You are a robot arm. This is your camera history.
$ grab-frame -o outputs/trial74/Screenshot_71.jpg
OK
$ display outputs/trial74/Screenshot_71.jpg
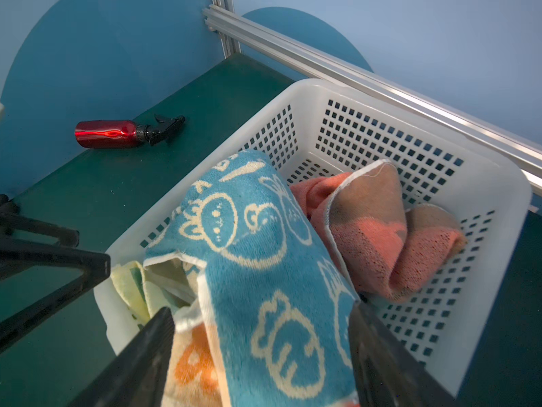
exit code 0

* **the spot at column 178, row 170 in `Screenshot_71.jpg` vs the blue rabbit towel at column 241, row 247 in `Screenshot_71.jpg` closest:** The blue rabbit towel at column 241, row 247 in `Screenshot_71.jpg`.
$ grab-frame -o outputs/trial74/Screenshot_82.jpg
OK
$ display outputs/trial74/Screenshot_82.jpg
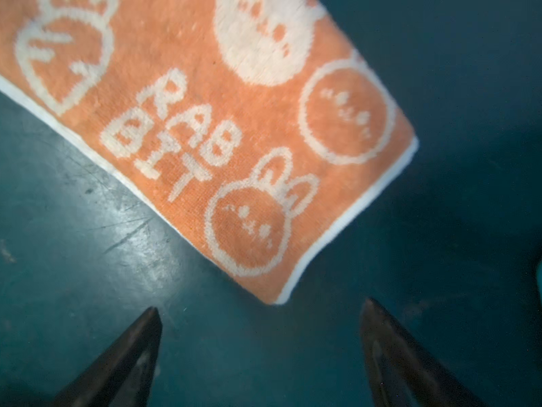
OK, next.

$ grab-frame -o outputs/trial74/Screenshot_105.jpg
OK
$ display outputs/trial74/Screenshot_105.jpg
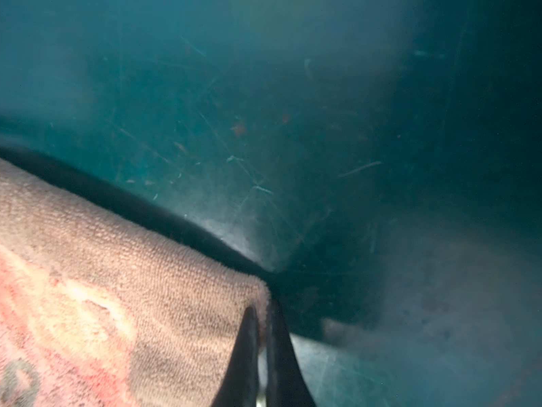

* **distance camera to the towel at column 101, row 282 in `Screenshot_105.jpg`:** 9.5 cm.
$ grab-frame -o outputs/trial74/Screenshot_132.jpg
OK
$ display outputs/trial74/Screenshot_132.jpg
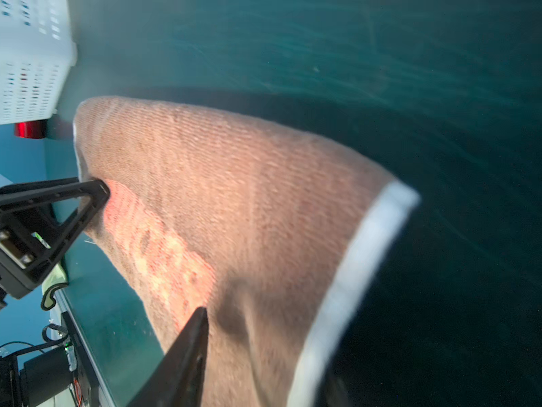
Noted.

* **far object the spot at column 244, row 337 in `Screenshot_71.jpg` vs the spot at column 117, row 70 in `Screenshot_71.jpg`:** The spot at column 117, row 70 in `Screenshot_71.jpg`.
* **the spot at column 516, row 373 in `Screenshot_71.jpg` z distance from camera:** 25.0 cm.
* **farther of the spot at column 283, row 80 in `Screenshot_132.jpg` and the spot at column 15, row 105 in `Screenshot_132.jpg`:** The spot at column 15, row 105 in `Screenshot_132.jpg`.
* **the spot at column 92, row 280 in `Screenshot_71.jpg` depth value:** 13.3 cm.
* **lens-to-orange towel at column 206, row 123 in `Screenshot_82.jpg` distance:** 11.7 cm.
